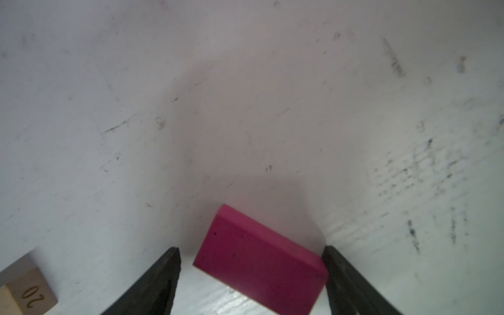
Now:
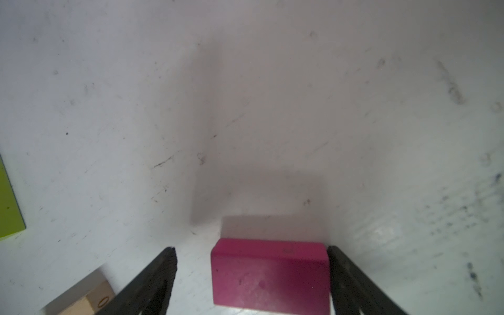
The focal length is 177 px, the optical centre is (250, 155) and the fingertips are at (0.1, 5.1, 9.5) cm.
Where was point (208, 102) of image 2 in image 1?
[170, 63]
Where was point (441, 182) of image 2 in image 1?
[386, 147]
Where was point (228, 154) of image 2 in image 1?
[189, 119]
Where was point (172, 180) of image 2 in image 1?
[126, 147]
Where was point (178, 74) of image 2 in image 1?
[138, 32]
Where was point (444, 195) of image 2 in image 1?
[389, 159]
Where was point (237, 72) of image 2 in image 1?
[202, 34]
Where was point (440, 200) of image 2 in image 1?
[386, 163]
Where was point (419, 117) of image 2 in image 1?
[369, 87]
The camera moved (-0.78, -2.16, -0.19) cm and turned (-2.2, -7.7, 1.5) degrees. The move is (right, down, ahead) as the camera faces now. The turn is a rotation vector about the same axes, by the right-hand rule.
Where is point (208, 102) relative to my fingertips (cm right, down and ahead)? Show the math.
In image 1: (170, 63)
Lens distortion: small
With the camera's turn undone = (170, 63) rotated by (2.2, 7.7, -1.5) degrees = (194, 61)
Disparity in y = 61 - 102 = -41 px
Pixels from centre = 61 - 155 = -94 px
Depth = (focal length × move down - pixels from centre × move ahead) / disparity = (177 × (-2.16) - (-94) × (-0.19)) / (-41) = (-382.32 - 17.86) / (-41) = -400.18 / (-41) = 9.8 cm
Right of the camera ≈ -2.3 cm
Down from the camera ≈ -2.7 cm
From the fingertips = (right, down, depth) - fingertips = (-2.3, -2.7, 9.8) - (0.1, 5.1, 9.5) = (-2.4, -7.8, 0.3) cm
Between the fingers? no
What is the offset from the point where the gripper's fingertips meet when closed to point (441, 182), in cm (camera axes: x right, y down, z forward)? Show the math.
In image 1: (386, 147)
Lens distortion: small
With the camera's turn undone = (386, 147) rotated by (2.2, 7.7, -1.5) degrees = (429, 134)
Disparity in y = 134 - 182 = -48 px
Pixels from centre = 134 - 155 = -21 px
Depth = (focal length × move down - pixels from centre × move ahead) / disparity = (177 × (-2.16) - (-21) × (-0.19)) / (-48) = (-382.32 - 3.99) / (-48) = -386.31 / (-48) = 8.0 cm
Right of the camera = (x - centre x) × depth / focal length = (441 - 250) × 8.0 / 177 = 8.6 cm
Down from the camera = (y - centre y) × depth / focal length = (182 - 155) × 8.0 / 177 = 1.2 cm
From the fingertips = (right, down, depth) - fingertips = (8.6, 1.2, 8.0) - (0.1, 5.1, 9.5) = (8.5, -3.9, -1.5) cm
Between the fingers? no
